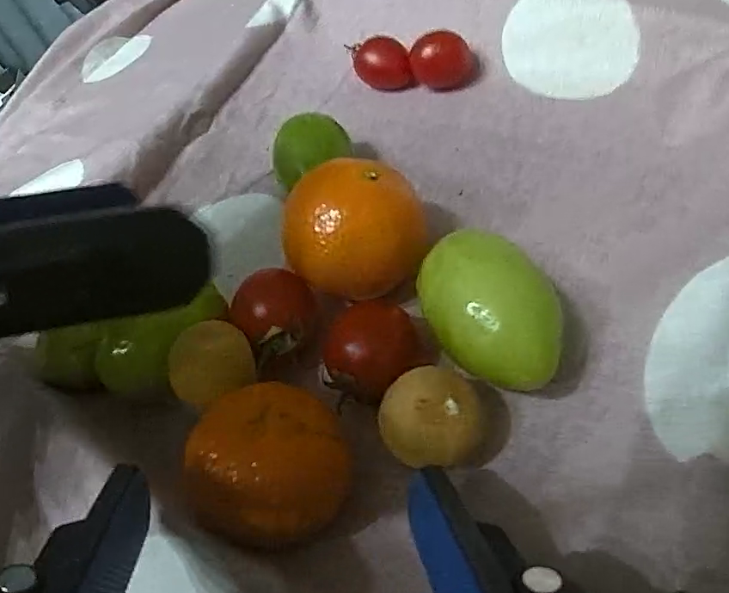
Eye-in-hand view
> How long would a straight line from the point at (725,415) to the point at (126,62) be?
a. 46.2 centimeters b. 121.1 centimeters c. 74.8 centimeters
a.
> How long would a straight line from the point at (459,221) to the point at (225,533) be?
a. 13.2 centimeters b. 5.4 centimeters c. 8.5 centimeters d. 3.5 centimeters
a.
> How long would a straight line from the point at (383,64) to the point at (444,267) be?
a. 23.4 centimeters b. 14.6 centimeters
b.
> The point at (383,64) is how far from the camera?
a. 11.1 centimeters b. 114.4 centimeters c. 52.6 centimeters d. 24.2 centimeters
d.
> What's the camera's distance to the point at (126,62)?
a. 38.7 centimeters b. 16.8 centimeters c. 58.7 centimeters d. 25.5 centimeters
a.
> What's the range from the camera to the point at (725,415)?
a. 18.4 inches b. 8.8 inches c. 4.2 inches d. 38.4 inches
c.
